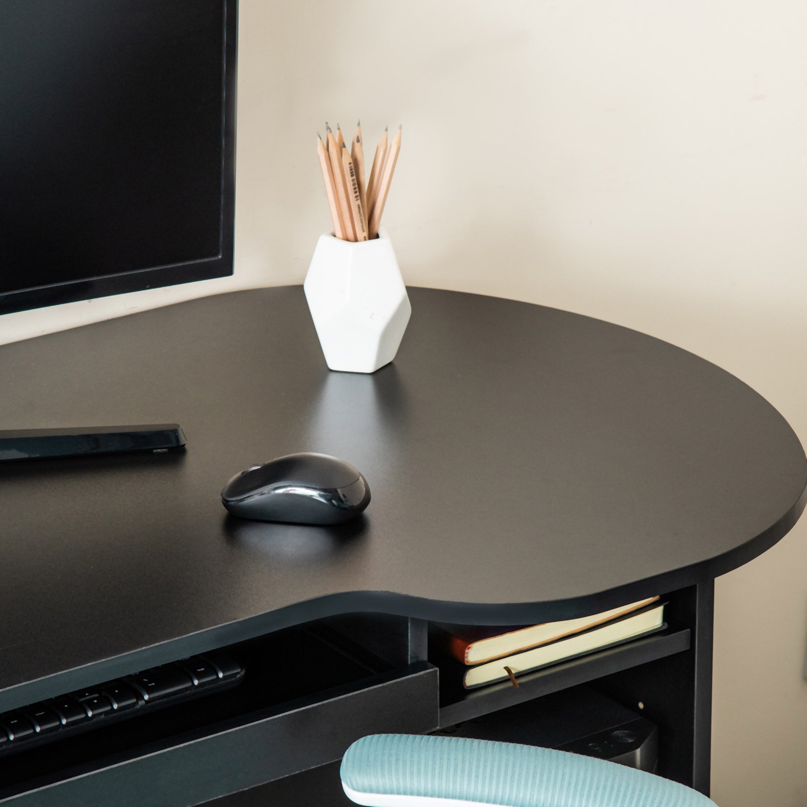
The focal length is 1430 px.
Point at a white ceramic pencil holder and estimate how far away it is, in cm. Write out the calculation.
Location: (358, 302)
Endpoints: (349, 242), (365, 371)
Apparent span = sqrt((365 - 349)^2 + (371 - 242)^2) = 130 px
Actual span ≈ 10.2 cm
Depth = focal length * actual span / apparent span = 1430 * 10.2 / 130 = 112.2 cm
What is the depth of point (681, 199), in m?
1.476
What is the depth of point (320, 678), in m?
0.872
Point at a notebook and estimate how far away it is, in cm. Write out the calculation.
Location: (516, 636)
Endpoints: (442, 649), (657, 599)
Apparent span = sqrt((657 - 442)^2 + (649 - 599)^2) = 221 px
Actual span ≈ 14.1 cm
Depth = focal length * actual span / apparent span = 1430 * 14.1 / 221 = 91.2 cm
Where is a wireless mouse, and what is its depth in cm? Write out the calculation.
Location: (298, 491)
Endpoints: (221, 492), (368, 489)
Apparent span = sqrt((368 - 221)^2 + (492 - 489)^2) = 147 px
Actual span ≈ 9.1 cm
Depth = focal length * actual span / apparent span = 1430 * 9.1 / 147 = 88.5 cm
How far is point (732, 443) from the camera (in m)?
0.990
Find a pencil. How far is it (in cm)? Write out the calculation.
Location: (341, 186)
Endpoints: (328, 127), (351, 240)
Apparent span = sqrt((351 - 328)^2 + (240 - 127)^2) = 115 px
Actual span ≈ 9.0 cm
Depth = focal length * actual span / apparent span = 1430 * 9.0 / 115 = 111.9 cm
